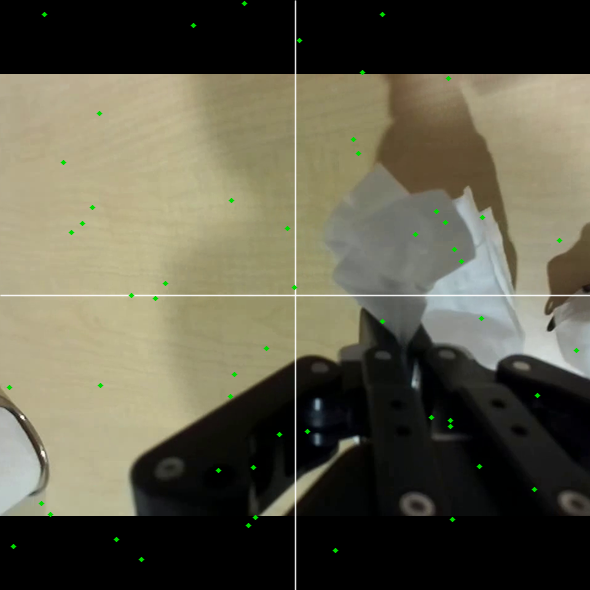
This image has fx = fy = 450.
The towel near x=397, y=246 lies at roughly 15.9 cm from the camera.
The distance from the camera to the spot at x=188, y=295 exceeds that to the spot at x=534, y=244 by 12.9 cm.
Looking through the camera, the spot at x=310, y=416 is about 12.0 cm away.
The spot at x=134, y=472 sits 8.6 cm from the camera.
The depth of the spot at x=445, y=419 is 12.0 cm.
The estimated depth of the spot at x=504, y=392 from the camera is 10.1 cm.
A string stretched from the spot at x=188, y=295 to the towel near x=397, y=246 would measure 27.4 cm.
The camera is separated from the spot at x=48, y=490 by 60.0 cm.
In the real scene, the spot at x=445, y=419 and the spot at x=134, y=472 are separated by 7.8 cm, point to point.
